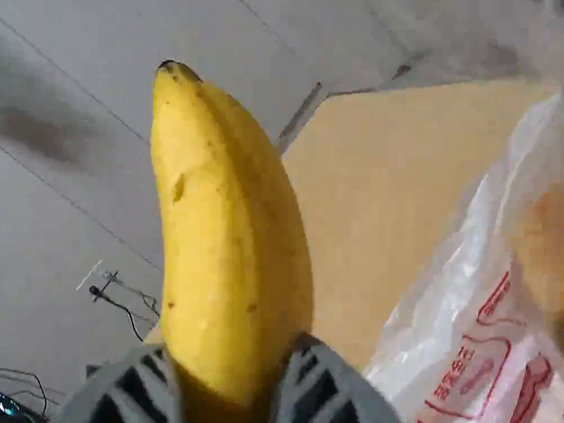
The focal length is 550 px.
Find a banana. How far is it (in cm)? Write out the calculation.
Location: (236, 252)
Edge pixels: (162, 332), (311, 323)
Span in pixels = √((311 − 162)² + (332 − 323)²) = 149 px
Physical span ≈ 3.2 cm
Distance = focal length × physical span ÷ span in pixels = 550 × 3.2 ÷ 149 = 11.8 cm
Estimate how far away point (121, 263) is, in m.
2.454
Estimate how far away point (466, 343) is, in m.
0.326
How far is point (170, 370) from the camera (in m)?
0.105
